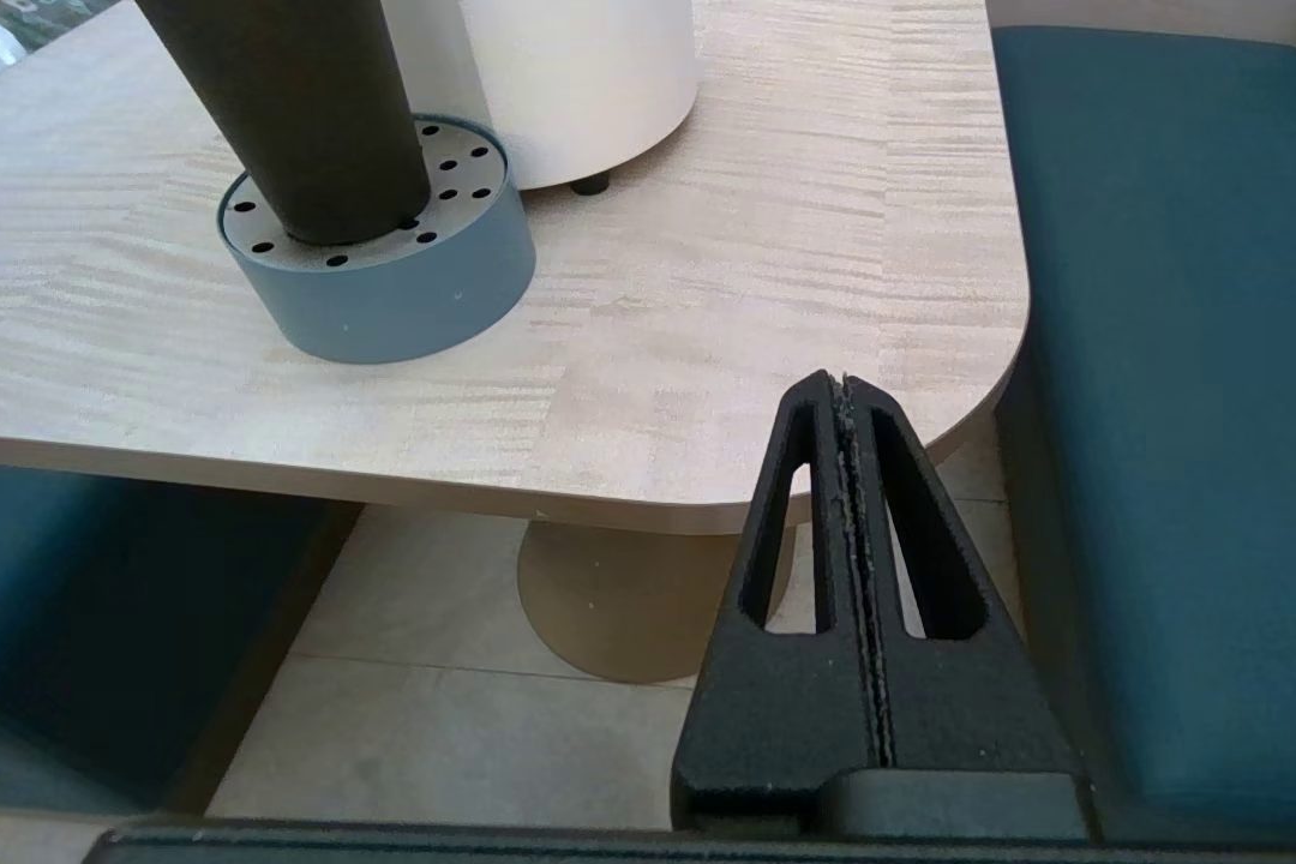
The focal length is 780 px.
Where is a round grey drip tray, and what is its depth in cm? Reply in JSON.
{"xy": [375, 301], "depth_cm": 31.0}
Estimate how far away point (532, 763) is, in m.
0.994
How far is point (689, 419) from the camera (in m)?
0.311
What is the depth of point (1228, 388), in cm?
71.8
